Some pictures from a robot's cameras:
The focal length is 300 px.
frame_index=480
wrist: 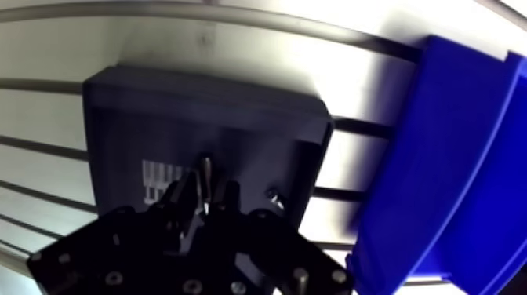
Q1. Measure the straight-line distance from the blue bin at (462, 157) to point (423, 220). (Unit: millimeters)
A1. 37 mm

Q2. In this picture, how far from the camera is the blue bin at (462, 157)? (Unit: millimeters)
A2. 104 mm

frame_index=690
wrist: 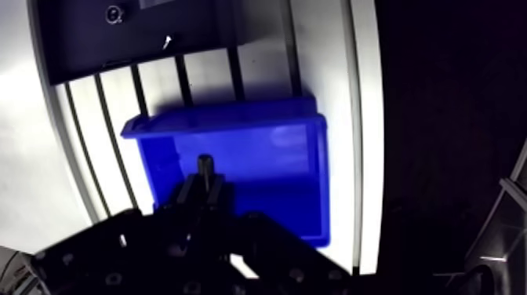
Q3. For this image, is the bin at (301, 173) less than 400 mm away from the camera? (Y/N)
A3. Y

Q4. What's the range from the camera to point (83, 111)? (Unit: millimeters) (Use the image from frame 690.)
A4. 292 mm

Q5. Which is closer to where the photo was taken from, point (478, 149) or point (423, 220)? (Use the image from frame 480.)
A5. Point (478, 149)

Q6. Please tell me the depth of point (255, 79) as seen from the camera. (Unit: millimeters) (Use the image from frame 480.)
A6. 157 mm

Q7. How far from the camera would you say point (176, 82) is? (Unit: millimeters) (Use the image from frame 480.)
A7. 141 mm

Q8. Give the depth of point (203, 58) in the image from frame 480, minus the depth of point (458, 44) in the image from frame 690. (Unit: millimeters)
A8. -765 mm

